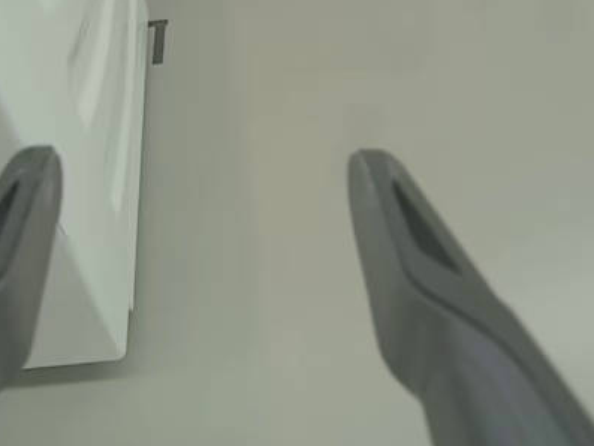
Can you tell how far the point at column 292, row 169 is from the camera, in cm? Reply in plain English. 69.0 centimeters, roughly.
Tell me the distance between the point at column 292, row 169 and the point at column 166, row 407. I need it in cm. Reply in plain English. Just about 25.5 centimeters.
Find the depth of the point at column 563, row 268. I need it in cm. Reply in plain English. Close to 59.7 centimeters.
